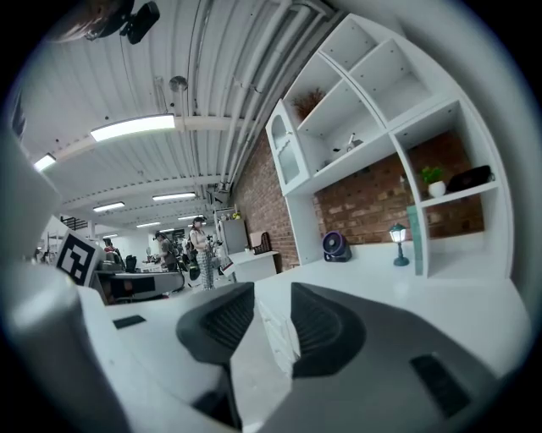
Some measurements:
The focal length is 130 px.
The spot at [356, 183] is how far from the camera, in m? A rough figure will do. The depth is 0.70 metres.
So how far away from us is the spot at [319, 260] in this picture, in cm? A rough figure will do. Somewhere near 87 centimetres.
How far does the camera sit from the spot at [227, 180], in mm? 3176 millimetres, roughly.
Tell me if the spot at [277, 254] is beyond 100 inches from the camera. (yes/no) No
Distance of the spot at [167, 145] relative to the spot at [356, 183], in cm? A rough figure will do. Just about 289 centimetres.
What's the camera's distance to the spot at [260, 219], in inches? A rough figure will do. Roughly 87 inches from the viewpoint.
